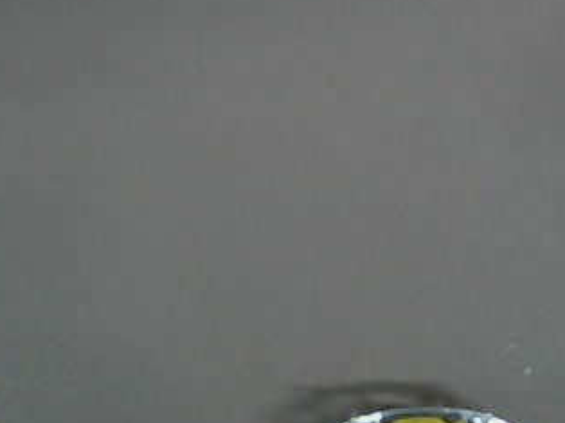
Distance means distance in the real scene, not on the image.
The distance from pixel (x=236, y=254) to pixel (x=405, y=170) is 3.9 cm.
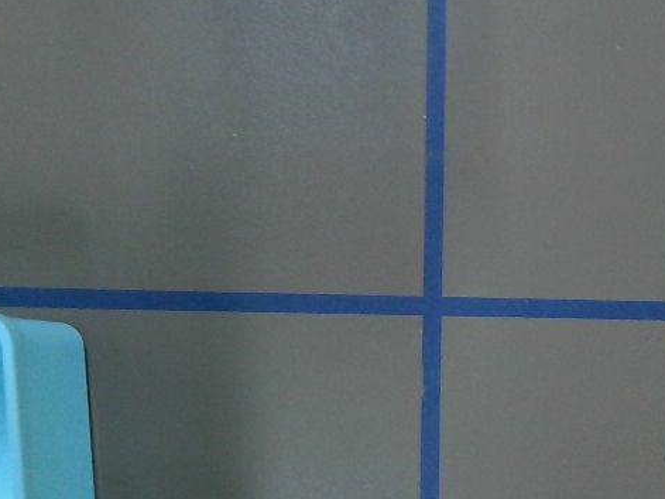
The distance from pixel (x=273, y=337) to pixel (x=472, y=144) is 14.3 cm.
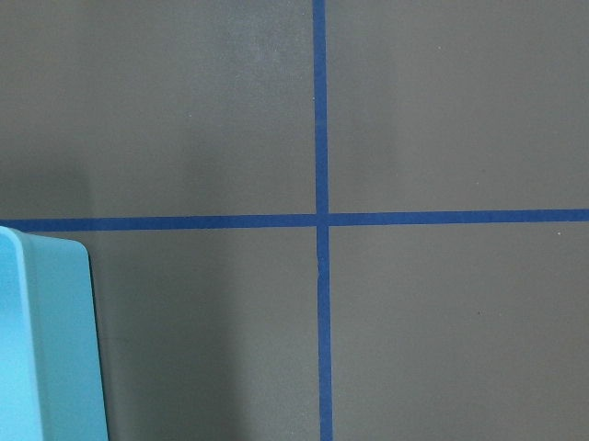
The distance from pixel (x=513, y=425) to pixel (x=318, y=386) is 16.1 cm.
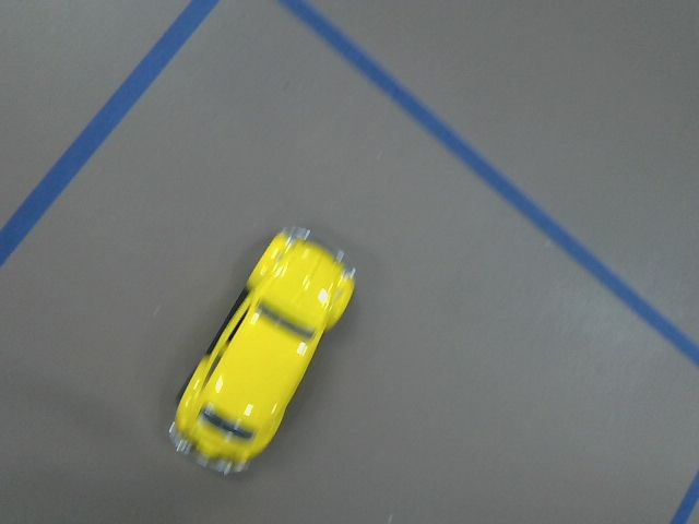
The distance from pixel (x=181, y=463) to pixel (x=553, y=341) is 21.2 cm.
